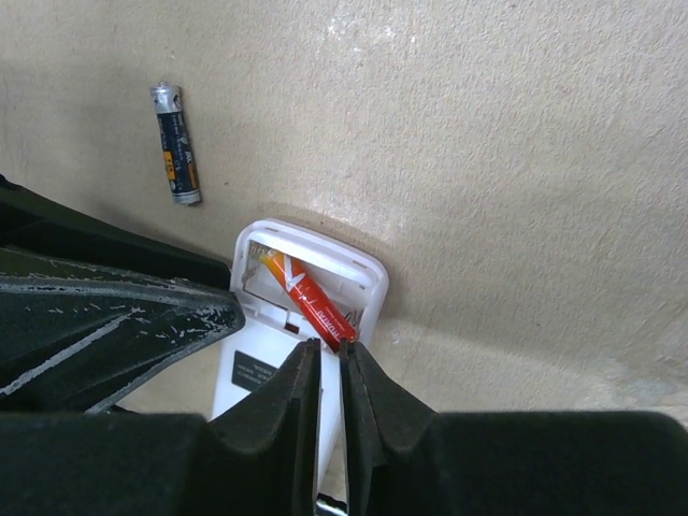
[INFO] lateral move to align with the reddish-orange battery at (307,300) (centimetres; positive means right): -0.8
[INFO] lens-to-reddish-orange battery at (307,300) distance (centimetres): 15.8
